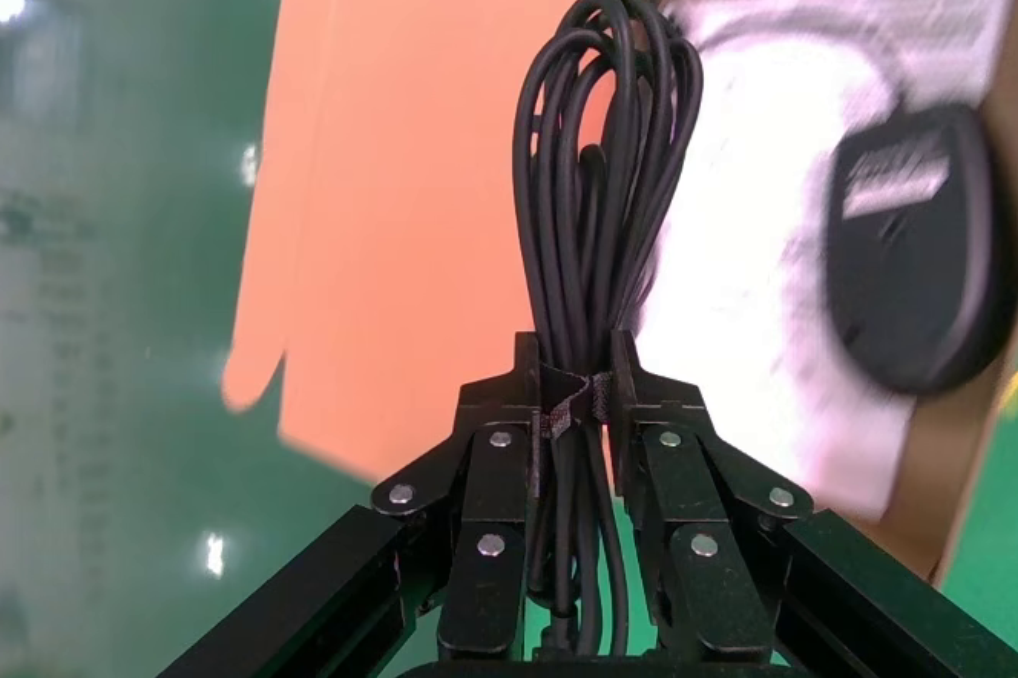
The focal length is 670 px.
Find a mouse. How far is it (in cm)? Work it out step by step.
Position in the image: (917, 249)
Edges: (902, 106), (934, 394)
Span in pixels = √((934 − 902)² + (394 − 106)²) = 290 px
Actual span ≈ 10.3 cm
Distance = focal length × actual span / span in pixels = 670 × 10.3 / 290 = 23.8 cm
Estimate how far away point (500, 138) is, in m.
0.311
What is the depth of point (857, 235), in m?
0.241
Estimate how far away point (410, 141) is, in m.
0.347
